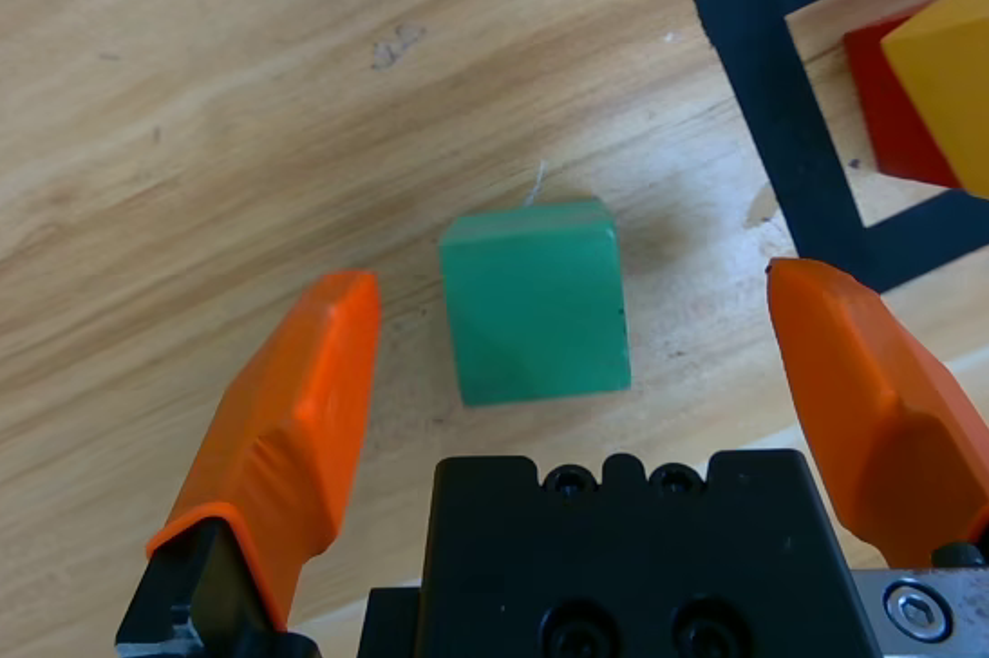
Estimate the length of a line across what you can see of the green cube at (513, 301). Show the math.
True size ≈ 3.9 cm
Endpoints: (448, 309), (622, 290)
Size in pixels = √((622 − 448)² + (309 − 290)²) = 175 px
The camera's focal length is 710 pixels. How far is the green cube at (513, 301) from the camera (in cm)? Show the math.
Distance from the camera = focal length × true size / size in pixels = 710 × 3.9 / 175 = 15.8 cm
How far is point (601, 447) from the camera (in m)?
0.211
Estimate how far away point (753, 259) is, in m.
0.200
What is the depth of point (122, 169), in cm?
19.8
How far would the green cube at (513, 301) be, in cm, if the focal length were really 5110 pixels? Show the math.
Distance from the camera = focal length × true size / size in pixels = 5110 × 3.9 / 175 = 113.9 cm
